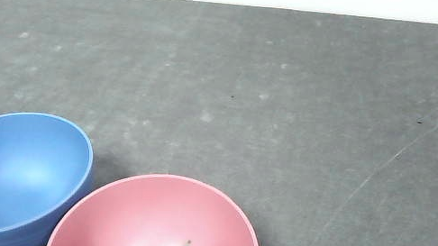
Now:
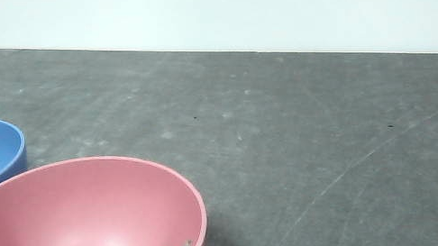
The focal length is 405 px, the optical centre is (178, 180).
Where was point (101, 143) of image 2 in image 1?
[144, 123]
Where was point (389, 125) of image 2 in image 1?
[419, 122]
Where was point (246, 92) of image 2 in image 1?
[282, 66]
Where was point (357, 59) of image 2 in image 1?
[396, 30]
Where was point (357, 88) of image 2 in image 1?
[392, 70]
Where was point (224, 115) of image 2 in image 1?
[261, 96]
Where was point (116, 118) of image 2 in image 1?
[156, 92]
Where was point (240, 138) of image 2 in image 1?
[276, 126]
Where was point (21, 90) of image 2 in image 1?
[59, 47]
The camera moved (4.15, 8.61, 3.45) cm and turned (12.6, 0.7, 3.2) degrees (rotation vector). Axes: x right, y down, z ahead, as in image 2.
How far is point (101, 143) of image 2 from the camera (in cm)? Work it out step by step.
In image 1: (144, 123)
Lens distortion: small
Corrected for the turn = (144, 123) rotated by (-12.6, -0.7, -3.2) degrees = (139, 215)
Disparity in y = 215 - 143 = 72 px
Pixels from centre = 215 - 180 = 35 px
Depth = (focal length · move down - pixels from centre · move ahead) / disparity = (405 · 8.61 - 35 · 3.45) / 72 = (3487.05 - 120.75) / 72 = 3366.3 / 72 = 46.8 cm
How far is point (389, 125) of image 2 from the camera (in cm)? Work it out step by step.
In image 1: (419, 122)
Lens distortion: small
Corrected for the turn = (419, 122) rotated by (-12.6, -0.7, -3.2) degrees = (409, 199)
Disparity in y = 199 - 125 = 74 px
Pixels from centre = 199 - 180 = 19 px
Depth = (focal length · move down - pixels from centre · move ahead) / disparity = (405 · 8.61 - 19 · 3.45) / 74 = (3487.05 - 65.55) / 74 = 3421.5 / 74 = 46.2 cm
